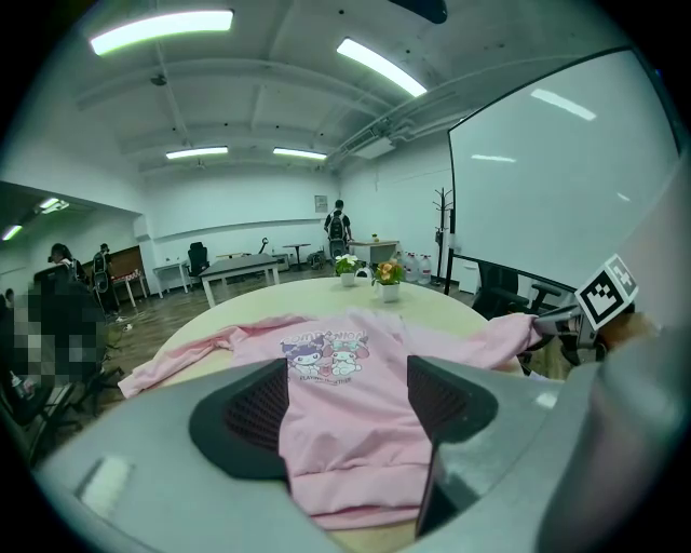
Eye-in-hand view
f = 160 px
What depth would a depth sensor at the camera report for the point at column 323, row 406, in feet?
0.7 feet
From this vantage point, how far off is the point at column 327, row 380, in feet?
0.8 feet
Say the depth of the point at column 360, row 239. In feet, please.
15.6 feet
